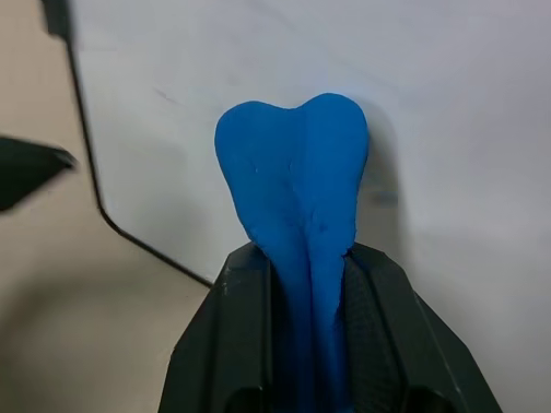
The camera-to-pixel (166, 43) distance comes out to 12.1 cm.
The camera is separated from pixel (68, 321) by 17.0 cm.
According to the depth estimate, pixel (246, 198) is 9.0 cm from the camera.
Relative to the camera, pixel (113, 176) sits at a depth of 17.2 cm.
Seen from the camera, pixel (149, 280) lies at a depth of 18.5 cm.
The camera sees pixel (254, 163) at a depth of 9.2 cm.
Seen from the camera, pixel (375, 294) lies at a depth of 7.2 cm.
